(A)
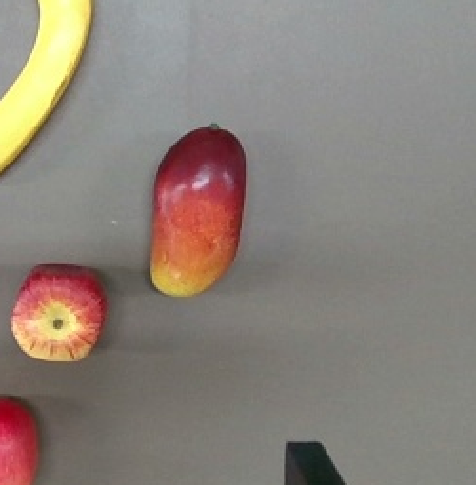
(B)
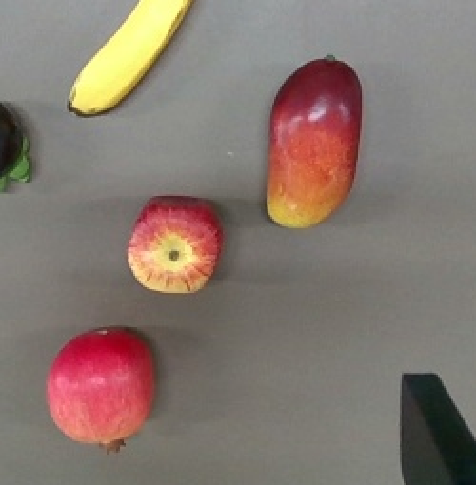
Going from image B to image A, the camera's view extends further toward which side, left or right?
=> Right.
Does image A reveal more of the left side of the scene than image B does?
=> No.
